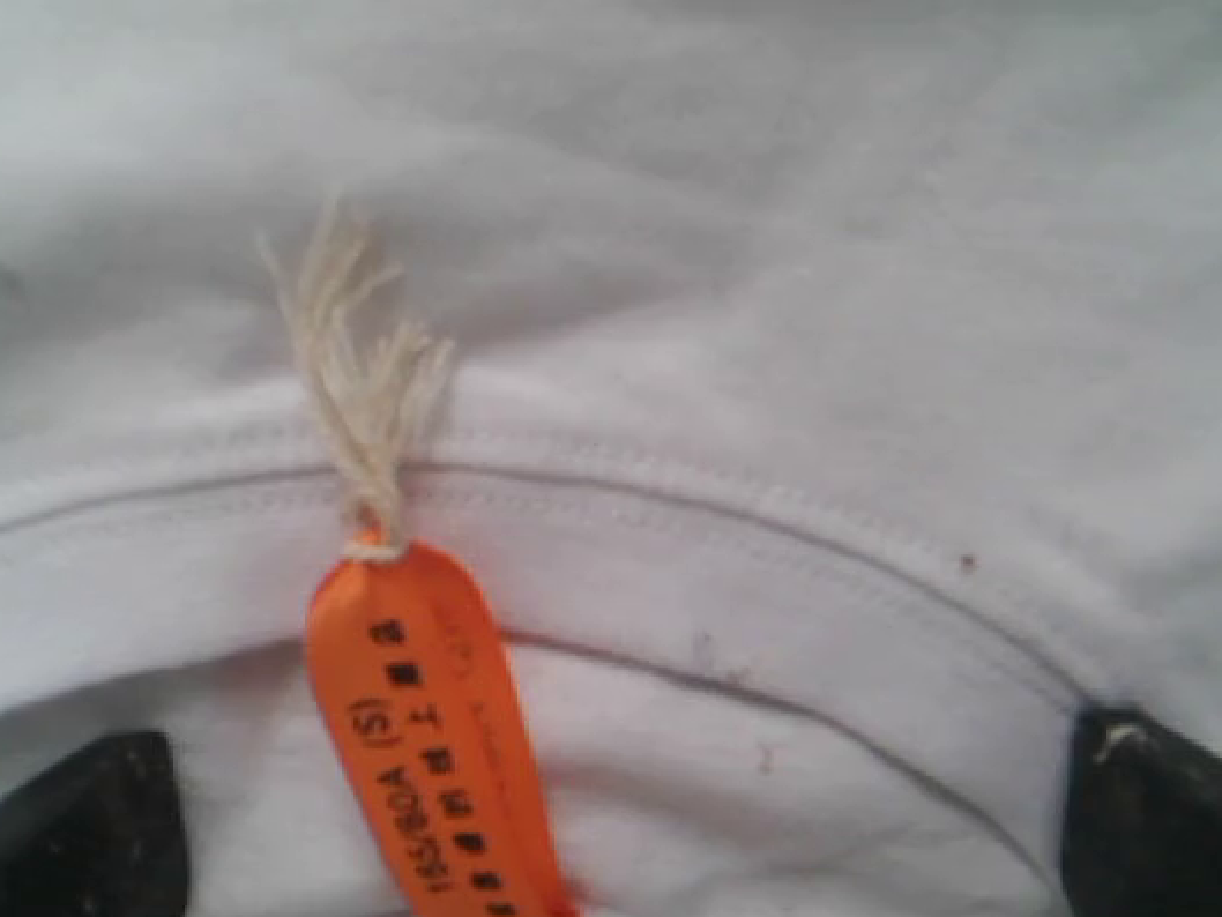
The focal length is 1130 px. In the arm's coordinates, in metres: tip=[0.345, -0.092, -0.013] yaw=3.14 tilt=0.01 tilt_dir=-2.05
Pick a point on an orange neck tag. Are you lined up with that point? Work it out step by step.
Orange neck tag: pixel (440, 740)
Where the gripper would land: (624, 795)
Offset right in the image ≈ -0.018 m
Offset up in the image ≈ 0.012 m
Image right, in the arm's axes = (cos(yaw), sin(yaw)) = (cos(3.14), sin(3.14)) = (-1.000, 0.002)
Image up, in the arm's axes = (-sin(yaw), cos(yaw)) = (-0.002, -1.000)
Move = offset right × image right + offset up × image up = -0.018 × (-1.000, 0.002) + 0.012 × (-0.002, -1.000) = (0.018, -0.012) m
Goal = tip + move = (0.345, -0.092) + (0.018, -0.012) = (0.363, -0.104) m
Distance to move = √(0.018² + (-0.012)²) = 0.022 m
Lined up (within 0.02 m)? 0.022 ≥ 0.02, so no
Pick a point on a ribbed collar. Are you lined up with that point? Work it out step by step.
Ribbed collar: pixel (798, 580)
Where the gripper would land: (624, 795)
Offset right in the image ≈ 0.018 m
Offset up in the image ≈ 0.024 m
Image right, in the arm's axes = (cos(yaw), sin(yaw)) = (cos(3.14), sin(3.14)) = (-1.000, 0.002)
Image up, in the arm's axes = (-sin(yaw), cos(yaw)) = (-0.002, -1.000)
Move = offset right × image right + offset up × image up = 0.018 × (-1.000, 0.002) + 0.024 × (-0.002, -1.000) = (-0.018, -0.024) m
Goal = tip + move = (0.345, -0.092) + (-0.018, -0.024) = (0.327, -0.116) m
Distance to move = √((-0.018)² + (-0.024)²) = 0.030 m
Lined up (within 0.02 m)? 0.030 ≥ 0.02, so no
